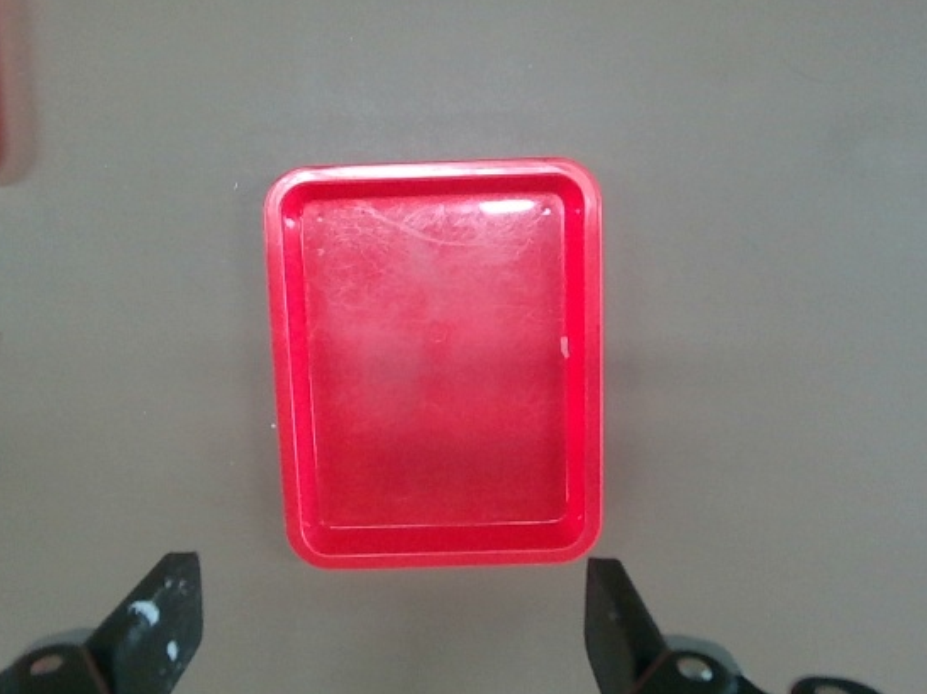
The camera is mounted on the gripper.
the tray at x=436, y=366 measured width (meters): 0.270
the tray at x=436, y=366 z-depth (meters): 0.561
